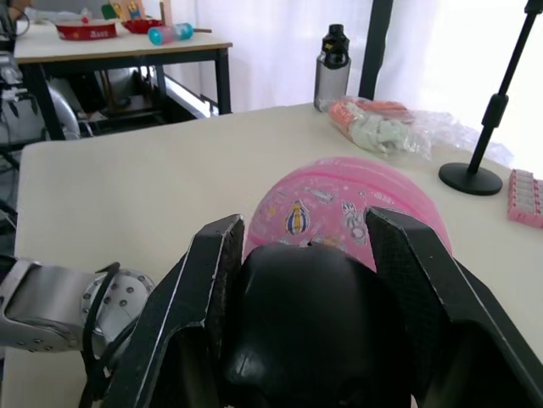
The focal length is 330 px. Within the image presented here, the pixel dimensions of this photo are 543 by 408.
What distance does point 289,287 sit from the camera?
0.230ft

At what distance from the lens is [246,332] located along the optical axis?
0.065 m

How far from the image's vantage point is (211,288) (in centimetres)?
6.2

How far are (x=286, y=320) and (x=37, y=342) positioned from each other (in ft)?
0.859

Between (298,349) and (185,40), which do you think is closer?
(298,349)

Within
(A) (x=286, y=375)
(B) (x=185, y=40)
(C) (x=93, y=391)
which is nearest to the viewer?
(A) (x=286, y=375)

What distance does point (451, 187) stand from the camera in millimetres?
559

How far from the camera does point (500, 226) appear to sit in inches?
18.59

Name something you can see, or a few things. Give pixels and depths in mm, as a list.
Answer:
- black handle (310, 323): 64 mm

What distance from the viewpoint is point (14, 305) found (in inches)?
9.20

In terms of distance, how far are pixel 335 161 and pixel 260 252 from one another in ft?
0.680

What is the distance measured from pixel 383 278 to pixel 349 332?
2.4 centimetres

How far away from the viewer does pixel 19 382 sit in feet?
0.932

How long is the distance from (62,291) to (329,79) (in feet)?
2.389

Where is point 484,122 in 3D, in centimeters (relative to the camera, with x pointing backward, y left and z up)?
(-52.7, -34.1, 12.6)

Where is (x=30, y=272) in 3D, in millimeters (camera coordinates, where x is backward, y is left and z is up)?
(-250, 187, -55)

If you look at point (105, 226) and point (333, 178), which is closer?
point (333, 178)

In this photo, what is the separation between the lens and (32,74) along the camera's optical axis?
3.744 ft
